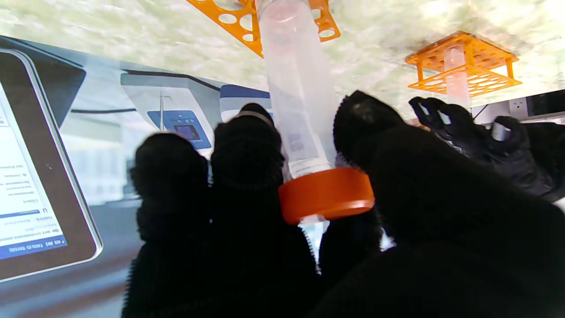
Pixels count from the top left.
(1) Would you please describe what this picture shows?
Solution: Black fingers hold a clear plastic tube with an orange cap, with orange racks, a lit screen and some blue-and-white equipment around it.
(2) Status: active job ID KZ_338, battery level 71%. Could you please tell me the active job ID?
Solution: KZ_338
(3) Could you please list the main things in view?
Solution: Capped plastic tube, orange racks, another tube, screen, black fingers, blue-and-white devices
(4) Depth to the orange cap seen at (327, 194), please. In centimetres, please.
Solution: 8.8 cm
